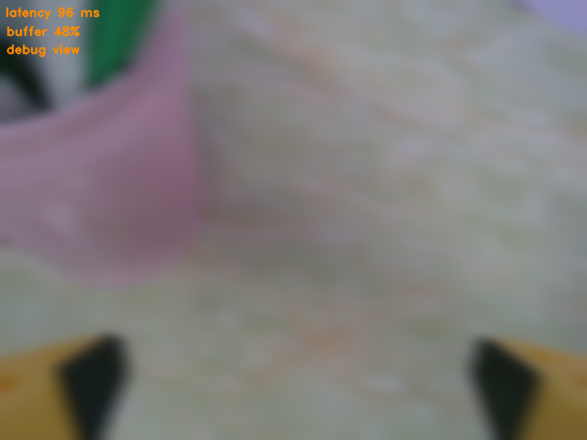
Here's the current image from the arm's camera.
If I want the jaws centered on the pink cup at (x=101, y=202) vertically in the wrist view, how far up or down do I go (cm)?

up: 1.7 cm

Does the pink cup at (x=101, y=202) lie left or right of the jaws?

left

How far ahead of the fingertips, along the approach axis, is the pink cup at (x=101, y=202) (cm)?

4.1 cm

